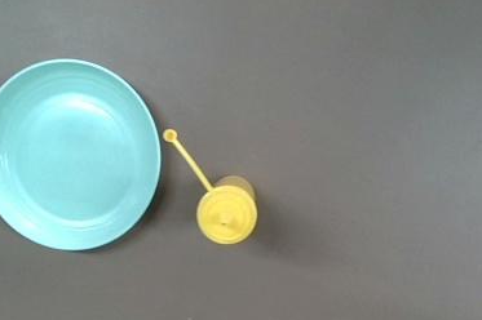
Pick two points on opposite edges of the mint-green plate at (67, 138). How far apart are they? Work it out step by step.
Physical size ≈ 19.9 cm
Edges: (68, 60), (68, 249)
Size in the image = 249 - 60 = 189 px
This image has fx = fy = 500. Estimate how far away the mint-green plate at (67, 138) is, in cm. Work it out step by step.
Depth = focal length · physical size / size in the image = 500 · 19.9 / 189 = 52.6 cm
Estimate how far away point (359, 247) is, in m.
0.533
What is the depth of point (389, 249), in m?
0.531
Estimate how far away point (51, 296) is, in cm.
57.4
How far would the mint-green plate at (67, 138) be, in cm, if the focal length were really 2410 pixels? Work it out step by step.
Depth = focal length · physical size / size in the image = 2410 · 19.9 / 189 = 253.8 cm
